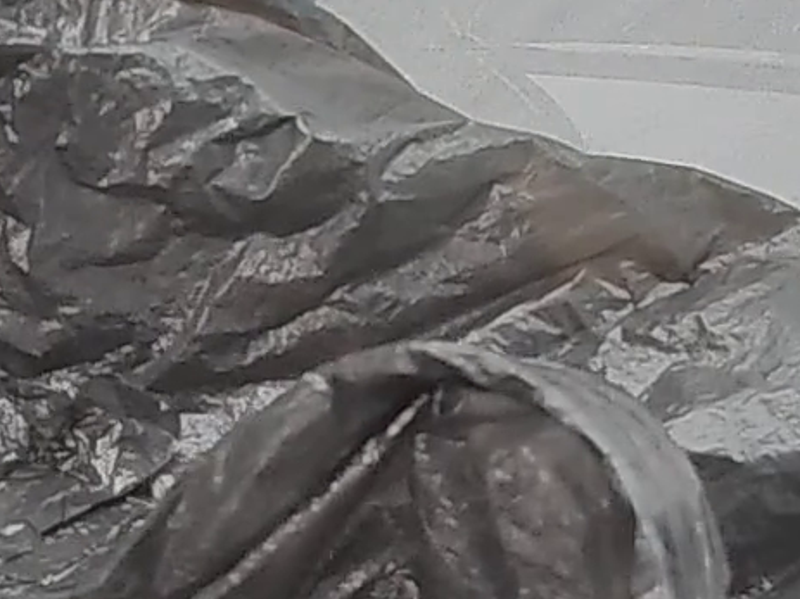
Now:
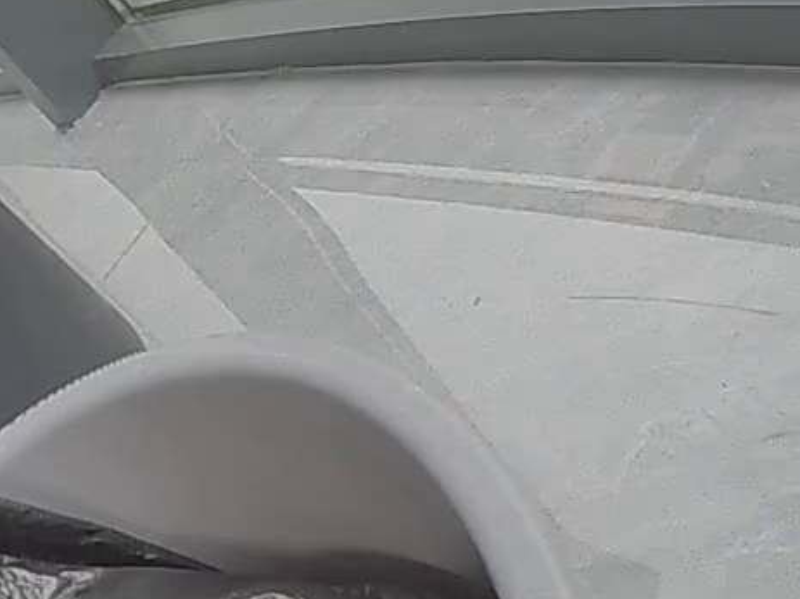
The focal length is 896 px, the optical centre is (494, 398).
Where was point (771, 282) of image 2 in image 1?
out of view
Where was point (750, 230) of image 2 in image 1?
out of view
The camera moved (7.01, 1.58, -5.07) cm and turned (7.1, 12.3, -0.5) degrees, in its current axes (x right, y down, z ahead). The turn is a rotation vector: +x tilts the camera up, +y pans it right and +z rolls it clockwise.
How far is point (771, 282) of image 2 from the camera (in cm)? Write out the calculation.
Same point in image 1: out of view, so can't triangulate
Depth ≈ 43.2 cm
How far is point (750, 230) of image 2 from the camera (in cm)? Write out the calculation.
Same point in image 1: out of view, so can't triangulate
Depth ≈ 45.5 cm
